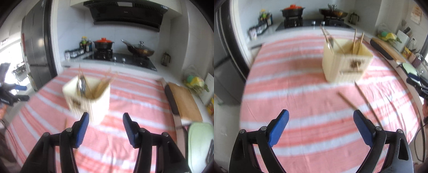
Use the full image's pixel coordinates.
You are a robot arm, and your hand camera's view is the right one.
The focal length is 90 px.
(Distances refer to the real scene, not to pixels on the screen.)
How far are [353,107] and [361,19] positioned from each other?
1.180m

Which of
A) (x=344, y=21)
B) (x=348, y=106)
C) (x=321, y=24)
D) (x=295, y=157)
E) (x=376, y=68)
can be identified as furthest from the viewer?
(x=344, y=21)

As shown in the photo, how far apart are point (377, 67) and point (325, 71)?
0.330 metres

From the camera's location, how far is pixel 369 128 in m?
0.067

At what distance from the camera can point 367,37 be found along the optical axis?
0.616 m

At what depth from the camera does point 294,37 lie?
543 millimetres

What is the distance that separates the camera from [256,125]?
0.643 ft

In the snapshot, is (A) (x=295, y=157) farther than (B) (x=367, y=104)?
No

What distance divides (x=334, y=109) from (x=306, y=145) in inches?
5.48

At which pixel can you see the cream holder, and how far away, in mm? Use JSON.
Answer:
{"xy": [347, 64], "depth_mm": 250}

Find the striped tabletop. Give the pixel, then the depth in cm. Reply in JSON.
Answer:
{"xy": [293, 92], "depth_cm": 28.2}

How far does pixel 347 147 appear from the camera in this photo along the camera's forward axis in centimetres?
19.1

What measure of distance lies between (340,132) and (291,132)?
139mm

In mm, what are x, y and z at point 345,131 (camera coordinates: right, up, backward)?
(72, -132, -221)

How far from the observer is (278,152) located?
0.163 meters

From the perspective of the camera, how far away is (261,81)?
0.292 meters

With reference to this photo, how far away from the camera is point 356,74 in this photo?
0.298m

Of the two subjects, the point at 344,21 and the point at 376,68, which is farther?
the point at 344,21

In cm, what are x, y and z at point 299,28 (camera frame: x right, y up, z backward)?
(-17.0, 45.1, -54.5)
